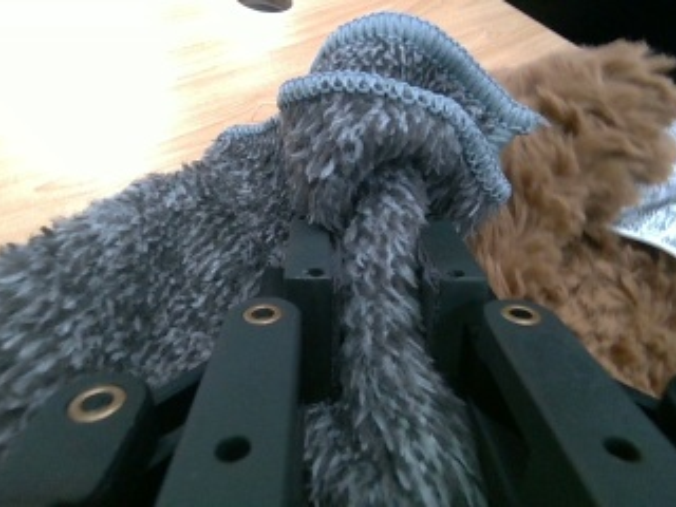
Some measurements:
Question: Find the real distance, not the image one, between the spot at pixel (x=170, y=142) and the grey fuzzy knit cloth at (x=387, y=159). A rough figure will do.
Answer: 205 mm

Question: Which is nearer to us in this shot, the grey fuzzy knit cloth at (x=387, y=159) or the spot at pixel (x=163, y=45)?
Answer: the grey fuzzy knit cloth at (x=387, y=159)

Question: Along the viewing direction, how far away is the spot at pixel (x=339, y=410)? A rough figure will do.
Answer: 83 mm

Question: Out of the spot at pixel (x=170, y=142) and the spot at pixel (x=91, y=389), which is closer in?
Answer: the spot at pixel (x=91, y=389)

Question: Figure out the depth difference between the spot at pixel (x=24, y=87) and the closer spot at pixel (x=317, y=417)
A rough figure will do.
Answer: 187 mm

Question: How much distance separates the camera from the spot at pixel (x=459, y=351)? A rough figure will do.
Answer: 85 mm

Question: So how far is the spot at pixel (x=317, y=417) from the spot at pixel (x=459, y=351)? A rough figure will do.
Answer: 29 mm

